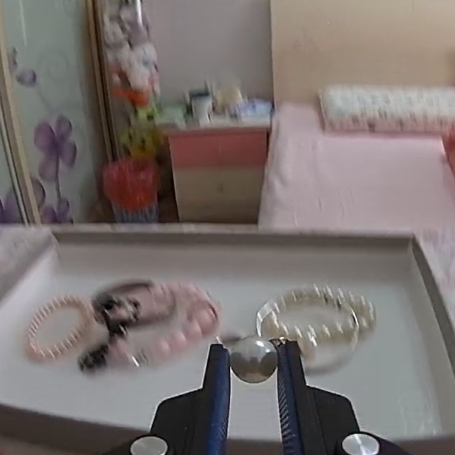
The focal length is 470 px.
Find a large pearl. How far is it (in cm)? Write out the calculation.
Pixel: (253, 356)
Endpoints: (253, 336), (253, 383)
Size in the image = 383 − 336 = 47 px
Physical size ≈ 1.3 cm
Distance from the camera = focal length × physical size / size in the image = 470 × 1.3 / 47 = 13.0 cm
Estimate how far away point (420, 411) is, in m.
0.25
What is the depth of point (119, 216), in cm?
208.5
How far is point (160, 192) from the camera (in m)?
2.18
